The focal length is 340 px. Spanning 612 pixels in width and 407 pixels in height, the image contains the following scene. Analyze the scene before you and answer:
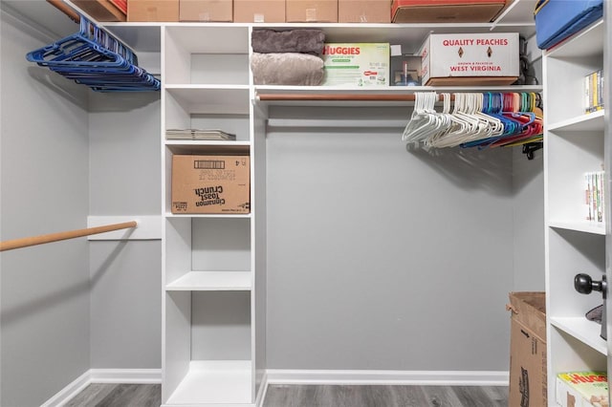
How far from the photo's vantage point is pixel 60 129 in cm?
193

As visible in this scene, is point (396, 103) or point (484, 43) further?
point (396, 103)

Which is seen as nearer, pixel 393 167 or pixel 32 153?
pixel 32 153

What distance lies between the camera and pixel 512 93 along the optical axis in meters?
1.71

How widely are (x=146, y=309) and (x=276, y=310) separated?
84cm

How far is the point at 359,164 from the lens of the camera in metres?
2.20

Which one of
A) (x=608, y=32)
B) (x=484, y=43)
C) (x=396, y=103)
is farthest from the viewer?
(x=396, y=103)

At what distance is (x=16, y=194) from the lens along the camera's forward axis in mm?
1640

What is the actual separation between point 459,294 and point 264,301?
1.26 metres

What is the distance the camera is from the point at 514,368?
1.57 metres

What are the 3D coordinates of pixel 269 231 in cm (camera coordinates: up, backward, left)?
(-18, -221, 24)

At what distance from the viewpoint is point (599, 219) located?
1.17 meters

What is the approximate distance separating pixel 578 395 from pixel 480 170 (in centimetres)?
136

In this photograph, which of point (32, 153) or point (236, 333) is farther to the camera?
point (236, 333)

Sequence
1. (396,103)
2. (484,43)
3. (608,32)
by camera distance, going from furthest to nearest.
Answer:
(396,103) > (484,43) > (608,32)

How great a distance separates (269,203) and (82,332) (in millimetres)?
1403

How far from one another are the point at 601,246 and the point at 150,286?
2330 millimetres

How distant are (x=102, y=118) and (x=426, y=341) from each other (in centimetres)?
254

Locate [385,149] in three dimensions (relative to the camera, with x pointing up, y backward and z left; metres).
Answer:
(0.35, -2.20, -0.52)

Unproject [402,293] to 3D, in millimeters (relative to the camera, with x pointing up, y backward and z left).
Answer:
(-588, -2197, -625)

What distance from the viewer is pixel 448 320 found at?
86.3 inches

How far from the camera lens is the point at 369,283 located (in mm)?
2201

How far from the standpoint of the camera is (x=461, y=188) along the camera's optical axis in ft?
7.16
